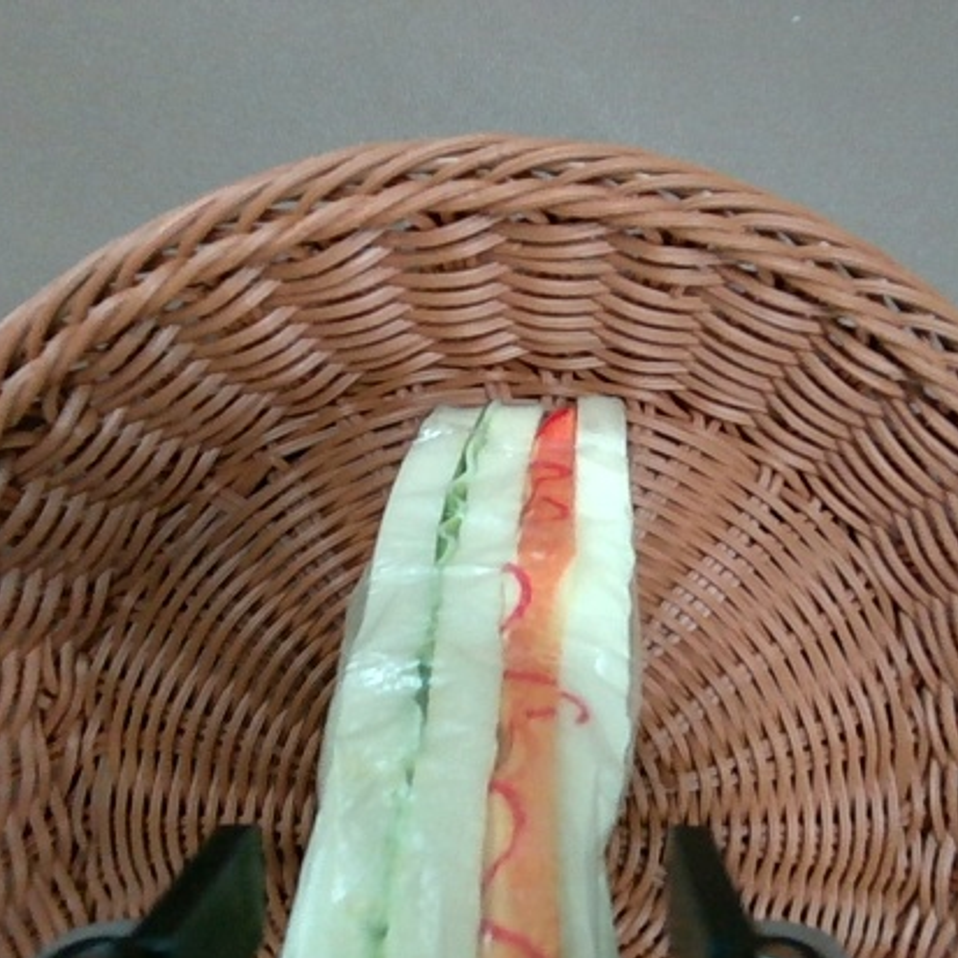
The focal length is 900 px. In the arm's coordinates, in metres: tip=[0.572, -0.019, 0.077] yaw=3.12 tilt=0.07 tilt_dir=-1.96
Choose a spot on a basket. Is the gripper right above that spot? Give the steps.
Basket: pixel (75, 639)
Going straight down, the gripper lands at: (470, 856)
Gap right in the image ≈ -0.099 m
Gap up in the image ≈ 0.031 m
Image right, in the arm's axes = (cos(yaw), sin(yaw)) = (cos(3.12), sin(3.12)) = (-1.000, 0.022)
Image up, in the arm's axes = (-sin(yaw), cos(yaw)) = (-0.022, -1.000)
Move = gap right × image right + gap up × image up = -0.099 × (-1.000, 0.022) + 0.031 × (-0.022, -1.000) = (0.098, -0.033) m
Goal = tip + move = (0.572, -0.019) + (0.098, -0.033) = (0.670, -0.052) m
Length of the move = √(0.098² + (-0.033)²) = 0.103 m
Lined up (within 0.02 m)? 0.103 ≥ 0.02, so no
